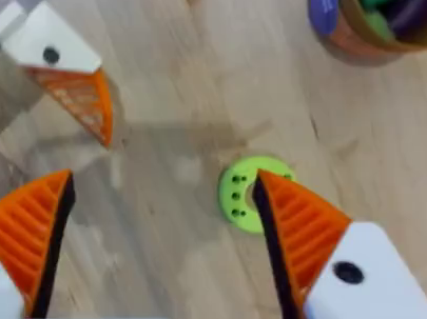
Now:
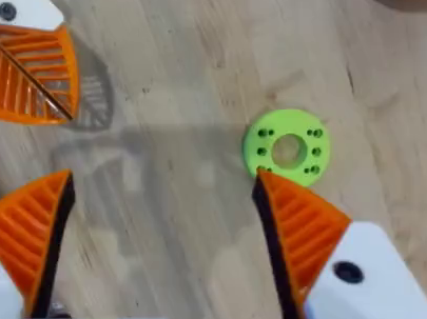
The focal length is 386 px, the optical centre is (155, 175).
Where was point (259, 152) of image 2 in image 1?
[234, 196]
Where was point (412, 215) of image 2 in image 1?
hidden
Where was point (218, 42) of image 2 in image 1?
[193, 95]
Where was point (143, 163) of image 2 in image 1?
[125, 209]
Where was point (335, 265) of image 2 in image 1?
on the gripper
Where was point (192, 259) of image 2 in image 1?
[173, 298]
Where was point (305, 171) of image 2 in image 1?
hidden
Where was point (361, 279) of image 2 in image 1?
on the gripper
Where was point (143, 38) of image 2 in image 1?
[123, 92]
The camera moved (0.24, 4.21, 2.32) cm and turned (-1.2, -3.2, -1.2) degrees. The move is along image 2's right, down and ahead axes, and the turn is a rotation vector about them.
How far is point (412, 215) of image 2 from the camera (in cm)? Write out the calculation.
In image 1: hidden, so can't triangulate
Depth ≈ 43.2 cm
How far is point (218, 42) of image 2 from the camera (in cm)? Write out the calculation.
In image 1: (193, 95)
Lens distortion: small
Corrected for the turn = (193, 95) rotated by (1.2, 3.2, 1.2) degrees = (217, 87)
Shift in y = 87 − 42 = 45 px
Pixels from centre = 87 − 175 = -88 px
Depth = (focal length × move down − pixels from centre × move ahead) / shift = (386 × 4.21 − (-88) × 2.32) / 45 = (1625.06 − (-204.16)) / 45 = 1829.22 / 45 = 40.6 cm
